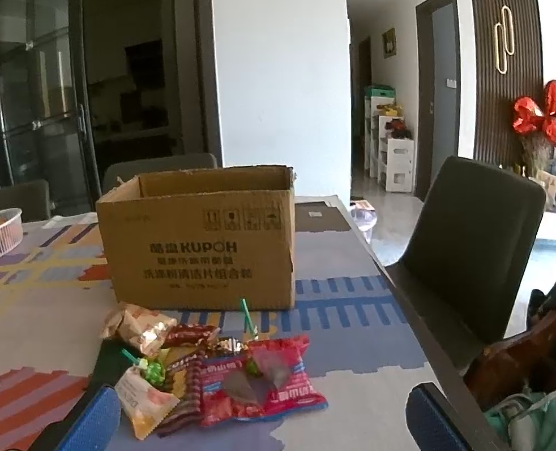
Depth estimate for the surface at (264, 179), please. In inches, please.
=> The surface at (264, 179) sits about 19.8 in away.
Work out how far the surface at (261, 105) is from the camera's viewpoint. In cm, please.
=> 152.9 cm from the camera.
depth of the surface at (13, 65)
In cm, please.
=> About 148.7 cm.
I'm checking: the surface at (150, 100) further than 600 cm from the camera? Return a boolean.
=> False
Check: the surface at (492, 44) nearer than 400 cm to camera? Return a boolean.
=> True
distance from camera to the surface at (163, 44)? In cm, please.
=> 165.0 cm or so.
